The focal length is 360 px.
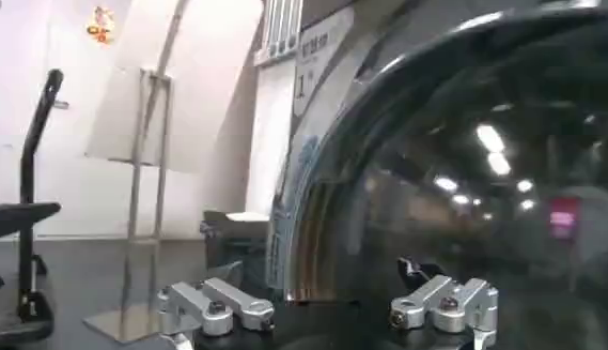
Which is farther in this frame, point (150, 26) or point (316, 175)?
point (150, 26)

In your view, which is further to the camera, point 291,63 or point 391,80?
point 291,63

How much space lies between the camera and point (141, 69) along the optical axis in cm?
149.6

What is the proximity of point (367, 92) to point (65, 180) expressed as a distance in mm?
3385

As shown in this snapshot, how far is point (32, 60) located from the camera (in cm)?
288.5

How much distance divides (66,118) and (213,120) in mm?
1966

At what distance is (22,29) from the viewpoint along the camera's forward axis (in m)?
2.843

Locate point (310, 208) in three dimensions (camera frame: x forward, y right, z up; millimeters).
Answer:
(440, 8, -41)

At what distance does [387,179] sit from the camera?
412mm

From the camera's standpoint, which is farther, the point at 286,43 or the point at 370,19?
the point at 286,43

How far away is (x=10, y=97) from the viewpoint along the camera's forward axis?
2.816 metres

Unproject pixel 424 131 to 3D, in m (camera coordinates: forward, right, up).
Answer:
(0.369, 0.126, 0.046)

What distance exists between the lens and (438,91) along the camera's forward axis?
1.117 ft

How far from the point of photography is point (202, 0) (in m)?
1.597

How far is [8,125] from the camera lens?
110.70 inches

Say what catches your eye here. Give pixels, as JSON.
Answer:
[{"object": "chrome ring", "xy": [308, 195]}, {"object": "glass", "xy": [484, 173]}]

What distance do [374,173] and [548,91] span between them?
0.189 meters

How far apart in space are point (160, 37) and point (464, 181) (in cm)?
151.6
